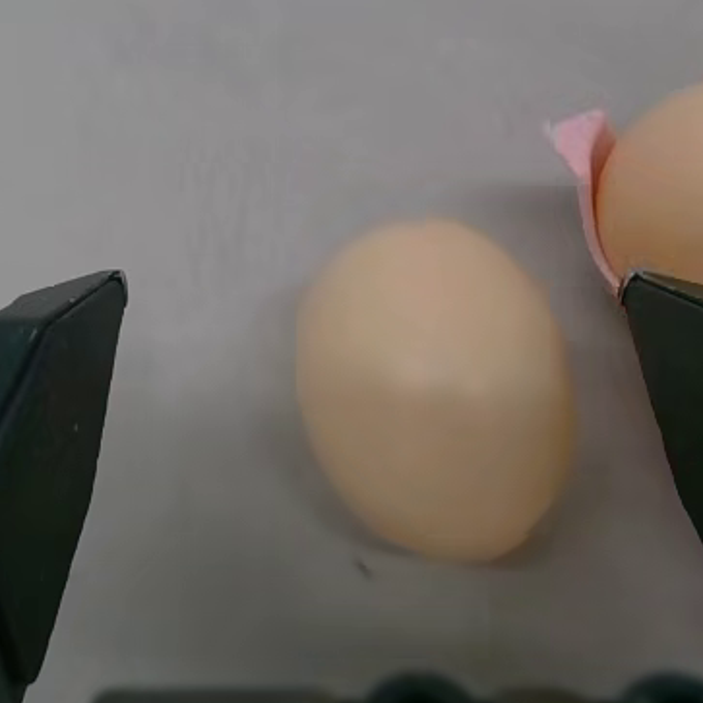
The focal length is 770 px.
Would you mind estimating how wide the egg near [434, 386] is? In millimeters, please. About 35 mm
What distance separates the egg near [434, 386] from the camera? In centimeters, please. About 9.3 cm
